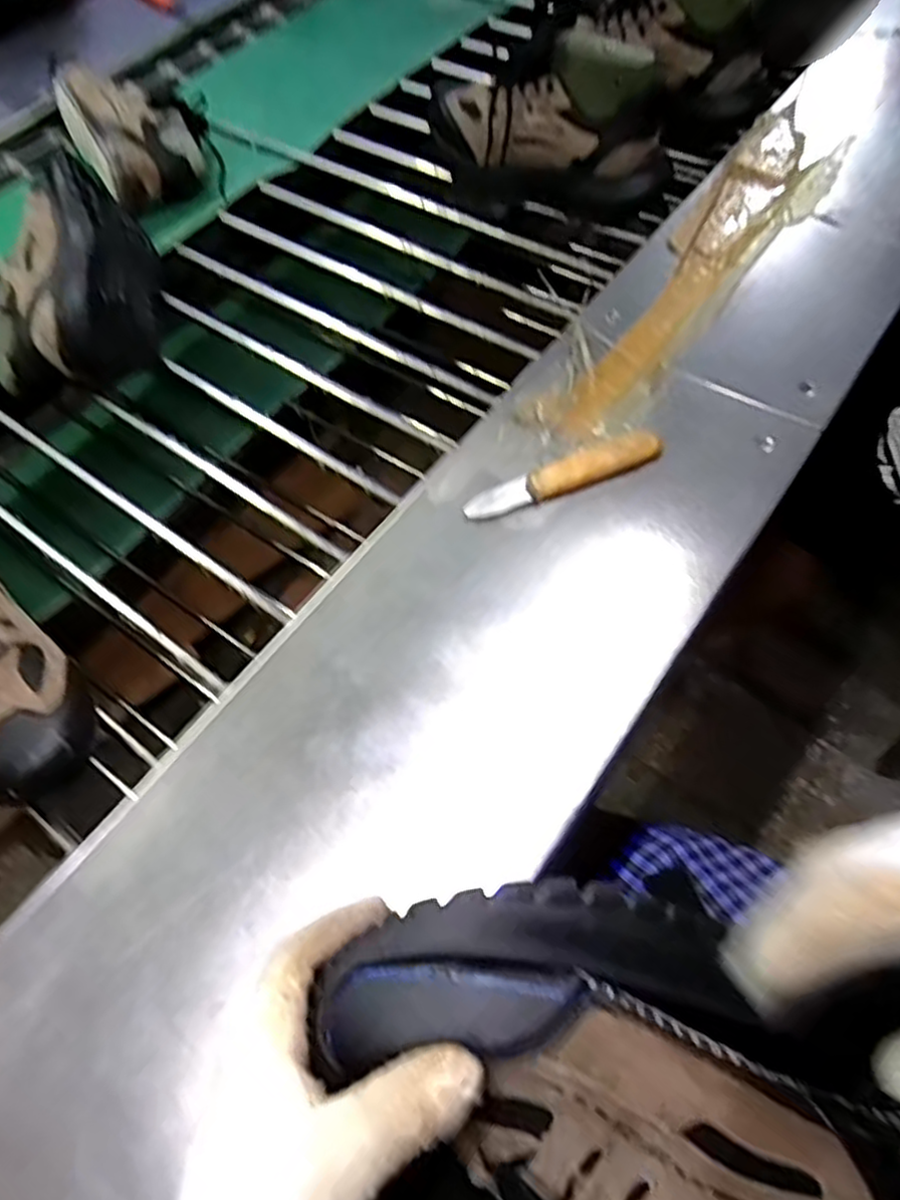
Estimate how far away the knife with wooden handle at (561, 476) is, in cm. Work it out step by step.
Edges: (462, 513), (659, 439)
Actual span ≈ 16.3 cm
Apparent span = sqrt((659 - 462)^2 + (513 - 439)^2) = 210 px
Focal length ≈ 720 px
Depth = focal length * actual span / apparent span = 720 * 16.3 / 210 = 55.9 cm
